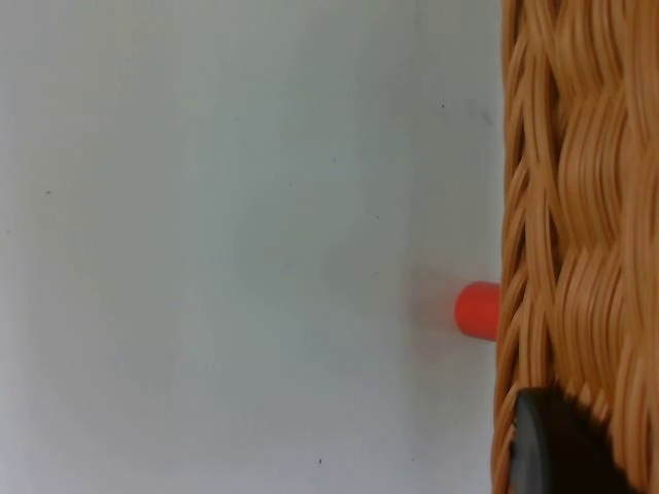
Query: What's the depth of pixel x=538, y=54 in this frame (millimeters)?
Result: 112 millimeters
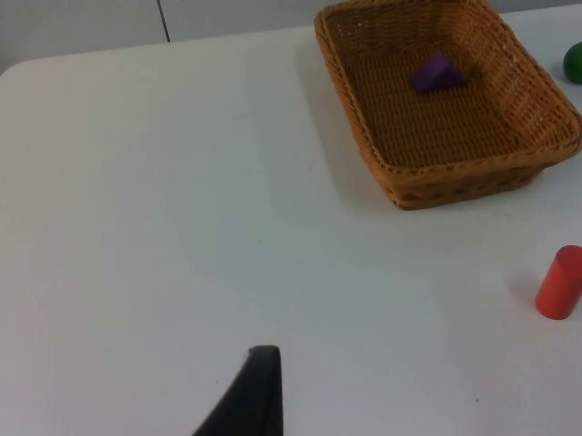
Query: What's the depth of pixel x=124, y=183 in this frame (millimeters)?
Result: 573 millimeters
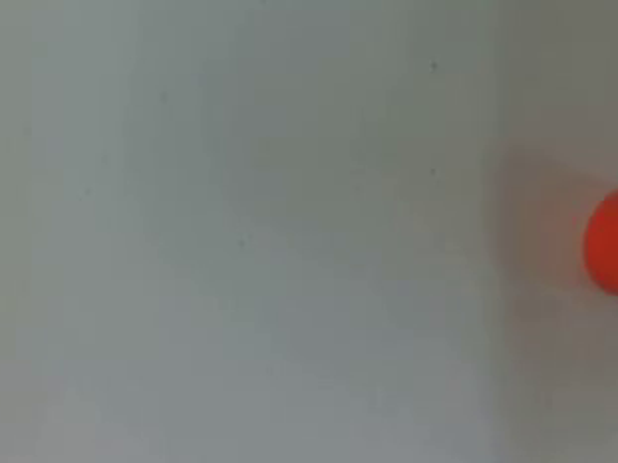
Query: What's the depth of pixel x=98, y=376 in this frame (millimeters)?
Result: 266 millimeters
